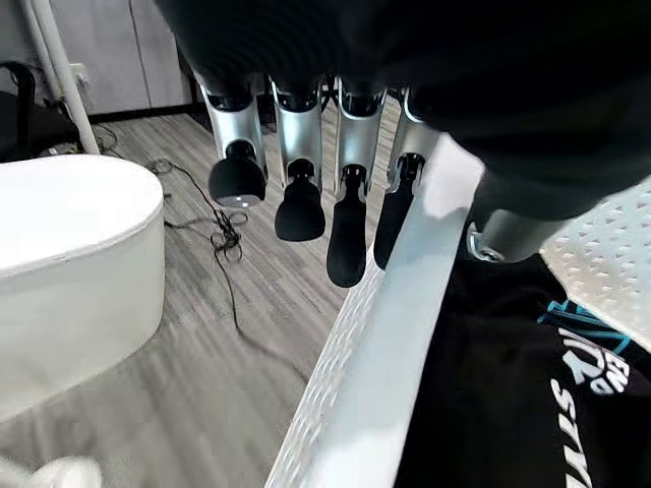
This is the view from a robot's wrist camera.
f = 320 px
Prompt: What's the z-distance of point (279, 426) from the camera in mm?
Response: 720

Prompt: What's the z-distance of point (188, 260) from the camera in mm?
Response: 1066

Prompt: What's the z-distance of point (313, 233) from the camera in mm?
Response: 120

